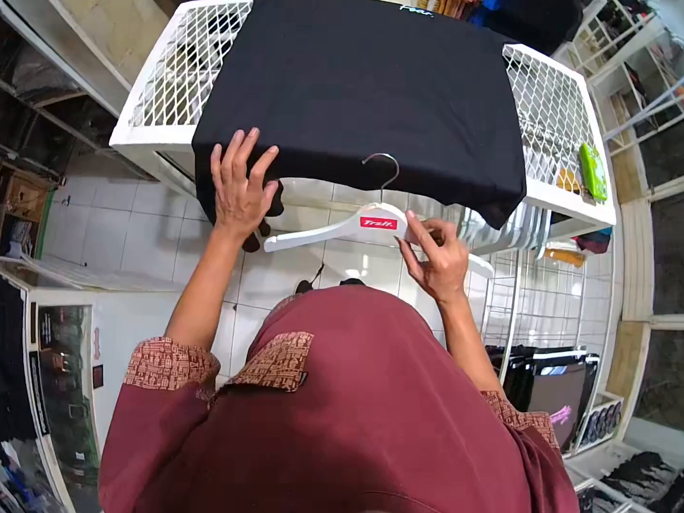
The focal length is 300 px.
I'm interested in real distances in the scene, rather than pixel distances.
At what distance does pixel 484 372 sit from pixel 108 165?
2.115 meters

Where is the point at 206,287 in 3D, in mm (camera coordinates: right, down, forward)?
(-196, 46, 398)

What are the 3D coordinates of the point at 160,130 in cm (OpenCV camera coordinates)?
(-29.7, -20.6, 38.4)

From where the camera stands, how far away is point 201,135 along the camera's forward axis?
37.9cm

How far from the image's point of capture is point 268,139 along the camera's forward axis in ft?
1.258

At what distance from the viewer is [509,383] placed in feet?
2.415

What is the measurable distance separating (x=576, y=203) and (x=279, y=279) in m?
1.334

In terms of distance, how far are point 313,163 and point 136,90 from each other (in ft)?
1.264

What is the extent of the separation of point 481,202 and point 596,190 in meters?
0.245

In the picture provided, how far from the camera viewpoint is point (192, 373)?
0.318 meters

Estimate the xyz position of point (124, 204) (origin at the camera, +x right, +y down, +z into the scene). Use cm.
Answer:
(-129.5, -30.3, 139.6)

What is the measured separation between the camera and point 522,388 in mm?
667

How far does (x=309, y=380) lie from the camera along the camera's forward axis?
0.240 meters

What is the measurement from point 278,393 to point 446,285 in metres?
0.291

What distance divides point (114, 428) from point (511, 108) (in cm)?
68.9

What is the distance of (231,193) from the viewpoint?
1.302 feet

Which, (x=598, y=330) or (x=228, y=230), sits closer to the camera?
(x=228, y=230)

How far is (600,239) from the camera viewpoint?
0.848 meters

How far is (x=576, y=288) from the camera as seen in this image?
216.4 centimetres

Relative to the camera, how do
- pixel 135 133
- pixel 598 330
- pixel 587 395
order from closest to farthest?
pixel 135 133 < pixel 587 395 < pixel 598 330

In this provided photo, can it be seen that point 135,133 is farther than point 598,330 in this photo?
No

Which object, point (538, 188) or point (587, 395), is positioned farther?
point (587, 395)

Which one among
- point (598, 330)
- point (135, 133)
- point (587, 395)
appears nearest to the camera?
point (135, 133)
